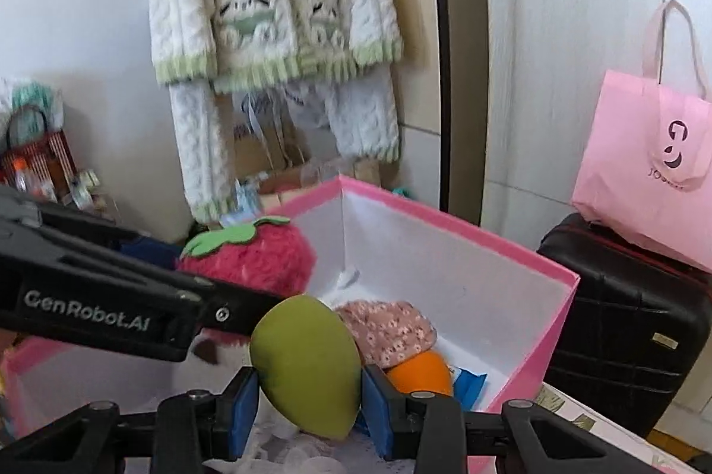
If you set aside whichever of the orange ball and the smooth olive-green egg-shaped sponge is farther from the camera, is the smooth olive-green egg-shaped sponge what remains?
Answer: yes
A rope from the camera is just long enough to reach the smooth olive-green egg-shaped sponge. Would it reach the orange ball too?
Answer: no
Dragging the mouse pointer from the smooth olive-green egg-shaped sponge to the orange ball in this image, which way would it move, right or left?
Answer: right
To push the orange ball away from the smooth olive-green egg-shaped sponge, which side of the orange ball does my hand go on, left or right, from the camera's view?
Answer: left
